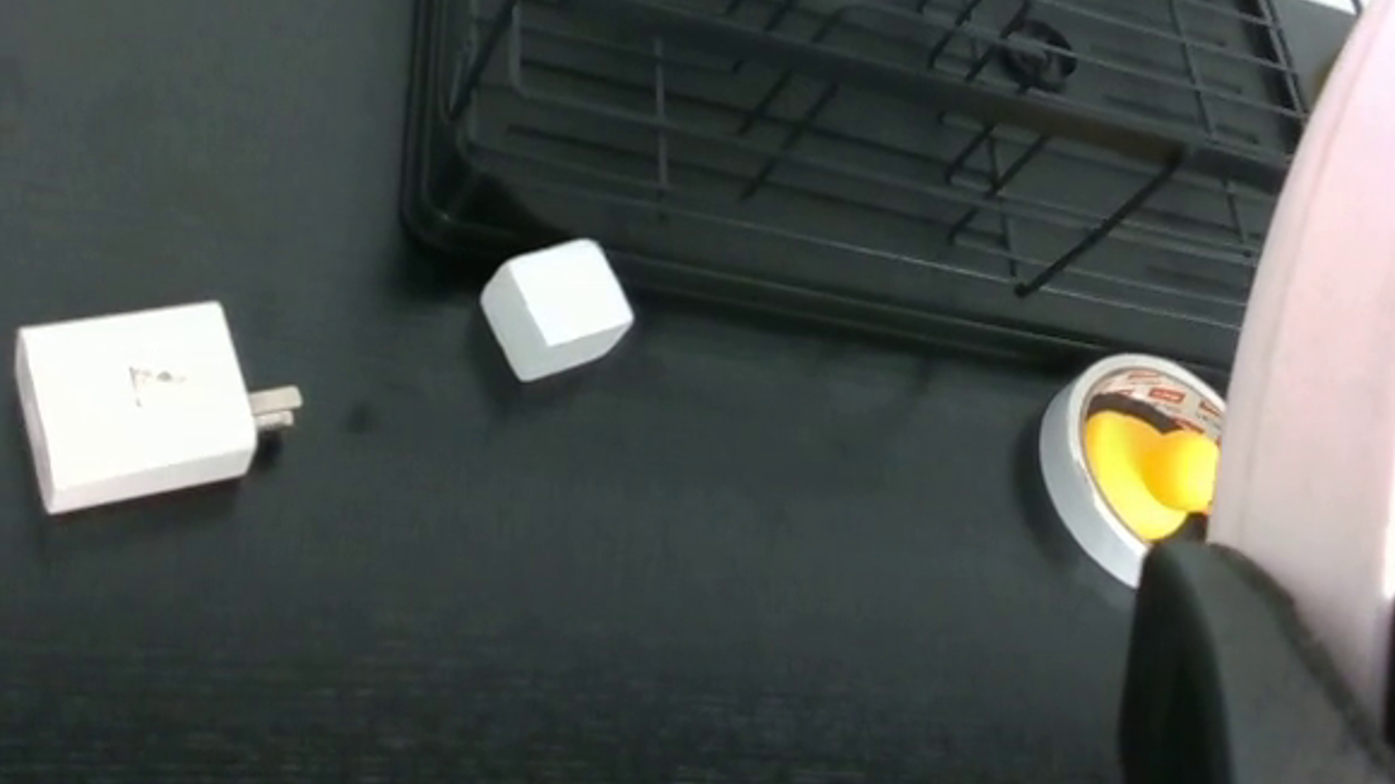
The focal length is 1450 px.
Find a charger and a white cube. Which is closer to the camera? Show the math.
Charger: pixel (143, 400), depth ≈ 39.1 cm
White cube: pixel (556, 309), depth ≈ 46.5 cm
Compare the depths: 39.1 < 46.5
Answer: charger
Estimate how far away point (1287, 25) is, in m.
0.796
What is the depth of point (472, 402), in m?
0.464
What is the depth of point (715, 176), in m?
0.542
